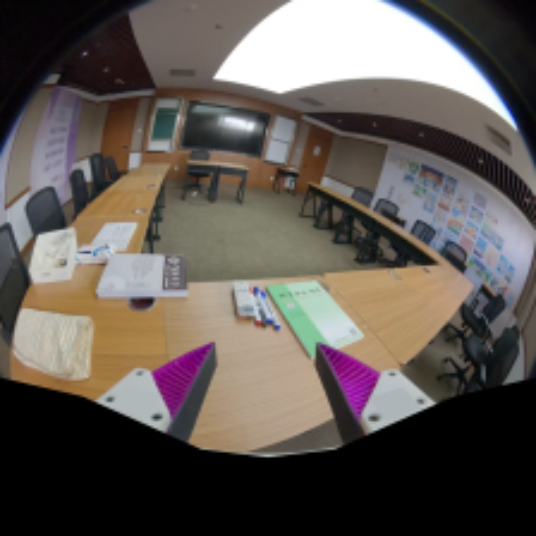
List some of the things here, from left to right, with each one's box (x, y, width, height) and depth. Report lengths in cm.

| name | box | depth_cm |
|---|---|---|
| thick gray book | [96, 254, 91, 45] | 51.5 |
| black office chair | [103, 156, 24, 26] | 215.1 |
| black television screen | [182, 103, 88, 55] | 414.6 |
| black office chair | [182, 148, 29, 53] | 403.4 |
| whiteboard | [263, 139, 27, 26] | 531.5 |
| green book | [268, 280, 96, 77] | 61.9 |
| whiteboard | [270, 115, 27, 29] | 497.7 |
| black office chair | [333, 187, 40, 57] | 341.5 |
| black office chair | [354, 199, 46, 64] | 327.1 |
| black office chair | [390, 220, 46, 48] | 277.7 |

